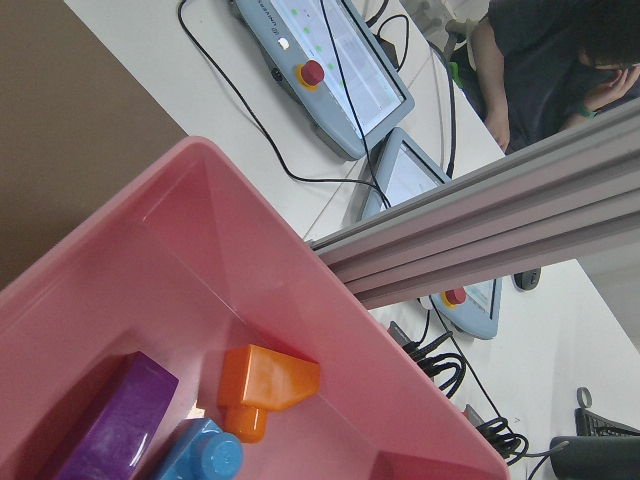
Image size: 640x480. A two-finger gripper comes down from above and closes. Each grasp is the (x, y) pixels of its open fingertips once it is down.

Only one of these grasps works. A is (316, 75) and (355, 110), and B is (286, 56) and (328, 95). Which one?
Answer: B

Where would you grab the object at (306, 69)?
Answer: [[296, 60], [320, 92]]

